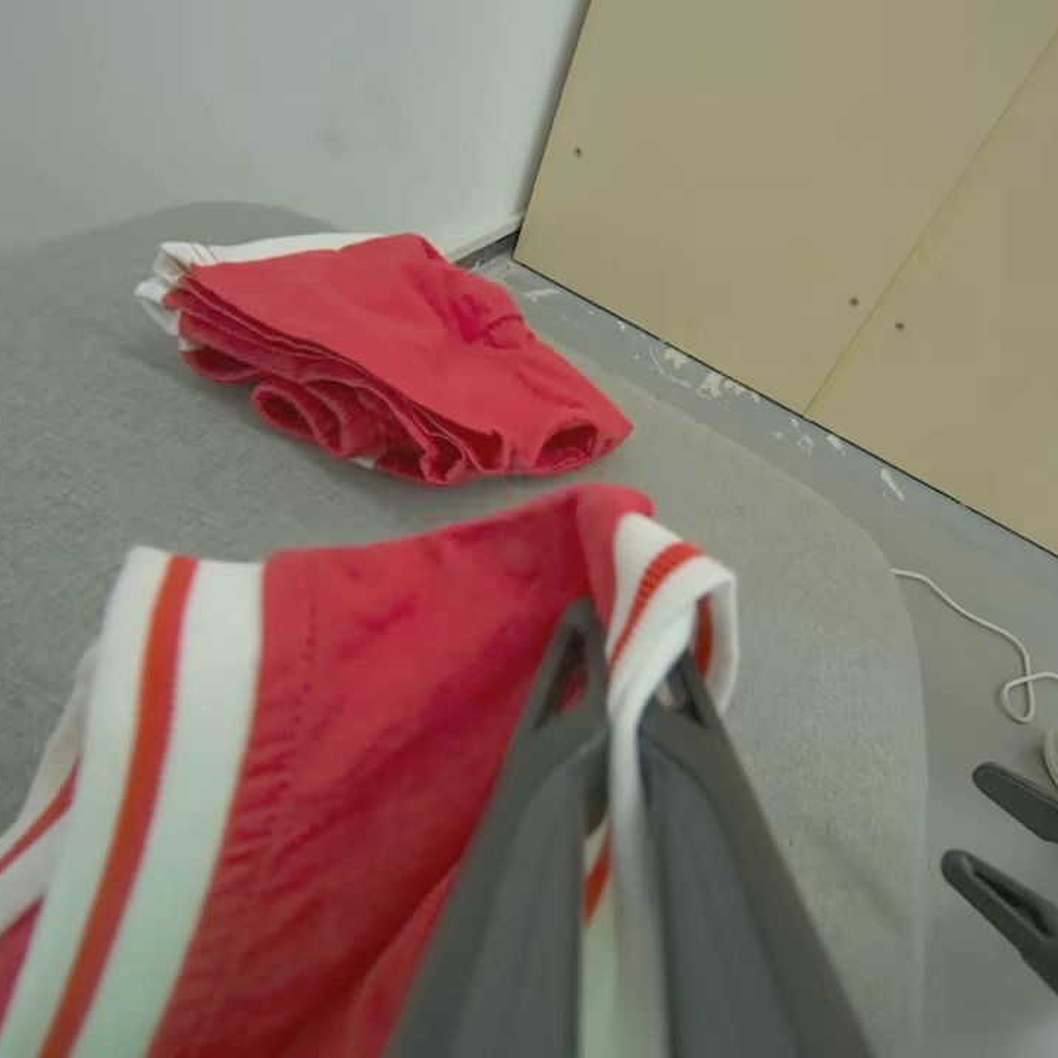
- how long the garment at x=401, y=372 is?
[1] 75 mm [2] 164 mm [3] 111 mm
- [2] 164 mm
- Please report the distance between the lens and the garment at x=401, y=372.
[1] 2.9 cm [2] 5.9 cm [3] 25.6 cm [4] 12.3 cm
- [3] 25.6 cm
